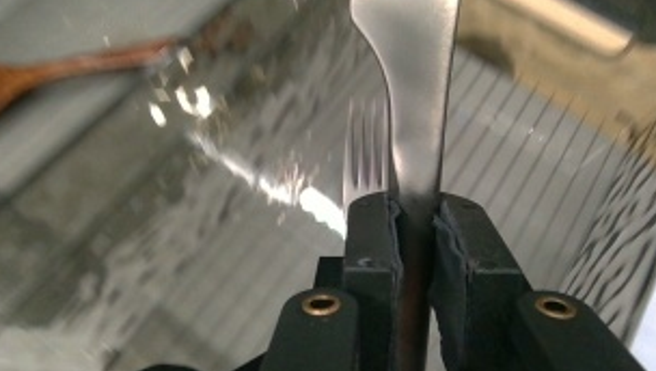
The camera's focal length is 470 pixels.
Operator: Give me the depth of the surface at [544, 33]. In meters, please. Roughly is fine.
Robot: Maybe 0.24 m.
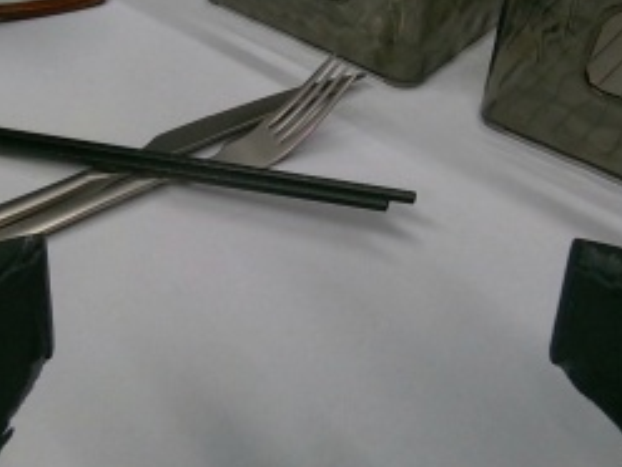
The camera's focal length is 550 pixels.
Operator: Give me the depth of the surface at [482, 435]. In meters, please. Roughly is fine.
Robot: Maybe 0.15 m.
